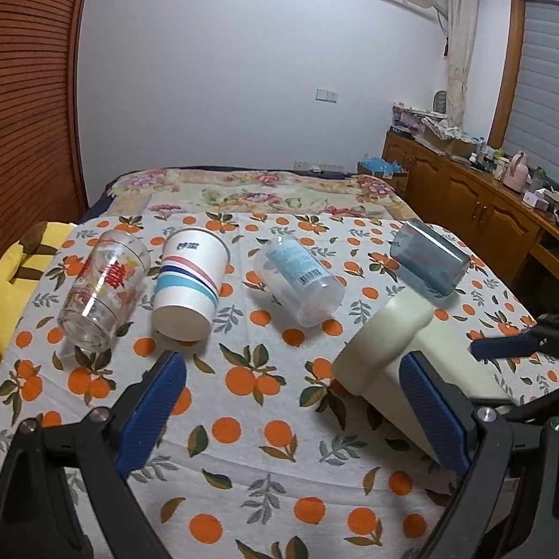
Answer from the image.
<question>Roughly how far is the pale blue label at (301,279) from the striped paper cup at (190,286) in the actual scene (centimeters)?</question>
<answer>~9.4 cm.</answer>
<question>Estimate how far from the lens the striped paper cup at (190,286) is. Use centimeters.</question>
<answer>~21.7 cm.</answer>
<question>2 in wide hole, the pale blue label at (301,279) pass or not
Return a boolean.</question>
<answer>True</answer>
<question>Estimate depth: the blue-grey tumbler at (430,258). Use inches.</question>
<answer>~13.2 in.</answer>
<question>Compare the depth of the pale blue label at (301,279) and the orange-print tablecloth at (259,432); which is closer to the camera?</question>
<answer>The orange-print tablecloth.</answer>
